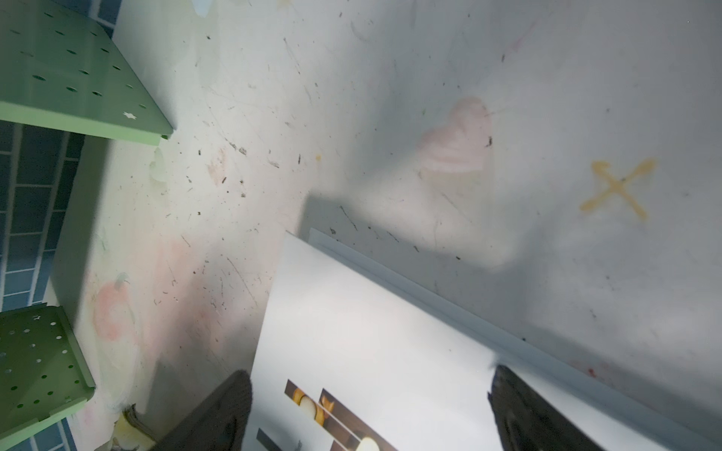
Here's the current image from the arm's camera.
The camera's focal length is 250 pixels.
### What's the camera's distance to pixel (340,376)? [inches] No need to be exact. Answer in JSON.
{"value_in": 6}

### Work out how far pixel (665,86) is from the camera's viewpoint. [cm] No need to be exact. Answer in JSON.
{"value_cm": 9}

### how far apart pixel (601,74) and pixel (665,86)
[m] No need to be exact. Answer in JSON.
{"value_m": 0.02}

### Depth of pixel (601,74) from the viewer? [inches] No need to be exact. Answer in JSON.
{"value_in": 4}

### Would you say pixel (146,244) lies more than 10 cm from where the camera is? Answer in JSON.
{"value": true}

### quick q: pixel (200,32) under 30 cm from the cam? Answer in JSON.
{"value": true}

